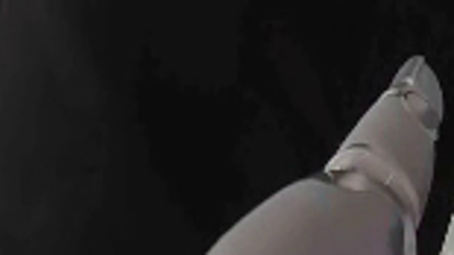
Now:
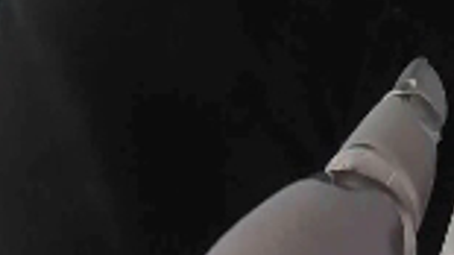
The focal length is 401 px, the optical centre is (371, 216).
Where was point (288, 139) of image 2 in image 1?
[298, 121]
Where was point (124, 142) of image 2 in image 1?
[134, 118]
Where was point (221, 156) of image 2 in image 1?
[230, 133]
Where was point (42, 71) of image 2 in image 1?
[53, 50]
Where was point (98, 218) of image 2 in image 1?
[107, 193]
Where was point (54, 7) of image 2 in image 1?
out of view
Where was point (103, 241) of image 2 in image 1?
[113, 215]
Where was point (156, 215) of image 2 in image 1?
[166, 190]
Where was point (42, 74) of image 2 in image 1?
[53, 53]
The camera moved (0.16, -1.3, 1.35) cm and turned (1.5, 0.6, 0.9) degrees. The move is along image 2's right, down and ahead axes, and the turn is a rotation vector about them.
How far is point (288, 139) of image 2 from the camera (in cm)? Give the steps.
Match in image 1: (298, 121)
Lens distortion: too large to triangulate
Estimated depth ≈ 63.4 cm
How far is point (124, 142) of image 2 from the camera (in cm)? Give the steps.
Match in image 1: (134, 118)
Lens distortion: too large to triangulate
Estimated depth ≈ 65.6 cm
